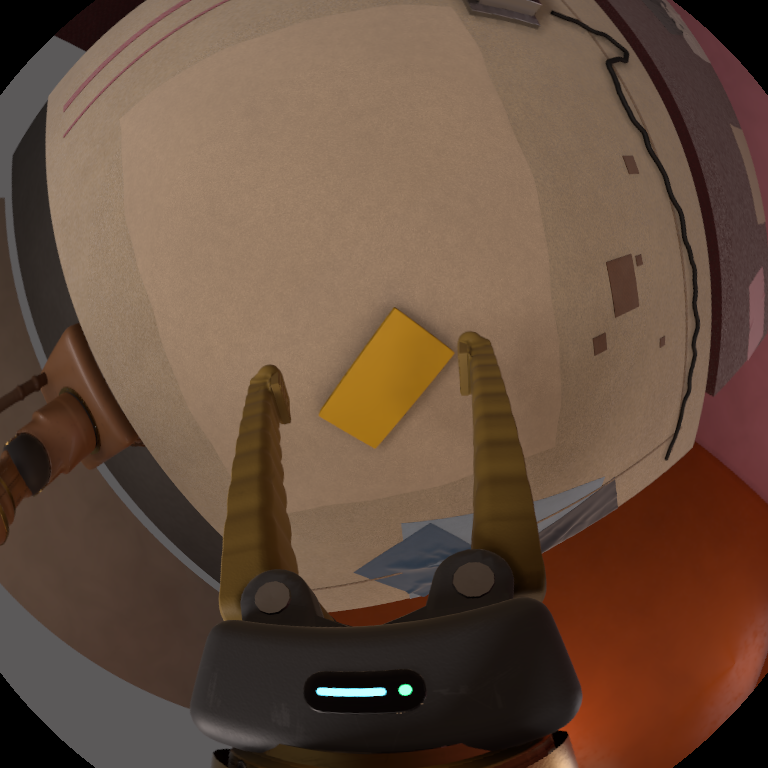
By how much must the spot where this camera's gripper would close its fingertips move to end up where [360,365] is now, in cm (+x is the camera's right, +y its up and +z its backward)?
(-2.6, 1.8, -21.7)

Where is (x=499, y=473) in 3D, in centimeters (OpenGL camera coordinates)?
(3.7, -2.9, -8.5)

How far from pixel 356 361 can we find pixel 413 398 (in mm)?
112

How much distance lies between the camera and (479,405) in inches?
4.99

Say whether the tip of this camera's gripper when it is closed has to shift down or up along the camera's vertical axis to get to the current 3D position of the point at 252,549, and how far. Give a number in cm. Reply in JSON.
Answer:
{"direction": "down", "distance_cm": 5.9}

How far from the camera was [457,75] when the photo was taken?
28.0 centimetres

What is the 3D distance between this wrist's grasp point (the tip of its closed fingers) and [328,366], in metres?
0.252

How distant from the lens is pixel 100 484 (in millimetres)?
1375

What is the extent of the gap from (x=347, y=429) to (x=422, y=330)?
210 millimetres

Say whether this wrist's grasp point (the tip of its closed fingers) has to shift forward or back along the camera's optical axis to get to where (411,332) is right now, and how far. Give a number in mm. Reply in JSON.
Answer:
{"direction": "forward", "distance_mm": 201}

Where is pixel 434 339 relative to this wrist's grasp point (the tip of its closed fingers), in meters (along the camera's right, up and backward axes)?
(0.089, 0.058, -0.207)

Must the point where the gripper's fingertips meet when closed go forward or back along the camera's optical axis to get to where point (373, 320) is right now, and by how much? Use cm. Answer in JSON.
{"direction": "forward", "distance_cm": 21.3}

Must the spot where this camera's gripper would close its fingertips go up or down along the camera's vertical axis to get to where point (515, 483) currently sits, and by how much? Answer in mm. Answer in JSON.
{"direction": "down", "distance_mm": 42}

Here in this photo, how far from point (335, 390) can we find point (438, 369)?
0.557 ft

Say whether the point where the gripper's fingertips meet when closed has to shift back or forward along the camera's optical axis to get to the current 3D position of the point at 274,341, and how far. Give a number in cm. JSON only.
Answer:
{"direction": "forward", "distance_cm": 21.7}

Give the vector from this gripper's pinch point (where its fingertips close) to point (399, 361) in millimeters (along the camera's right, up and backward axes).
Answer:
(35, 24, -218)

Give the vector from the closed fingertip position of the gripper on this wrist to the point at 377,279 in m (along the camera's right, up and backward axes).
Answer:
(0.001, 0.148, -0.189)

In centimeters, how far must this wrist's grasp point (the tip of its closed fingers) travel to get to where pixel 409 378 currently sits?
23.5

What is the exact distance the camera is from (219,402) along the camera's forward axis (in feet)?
1.596

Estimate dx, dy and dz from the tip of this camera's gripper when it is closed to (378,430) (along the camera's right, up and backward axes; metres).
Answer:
(0.001, -0.092, -0.263)
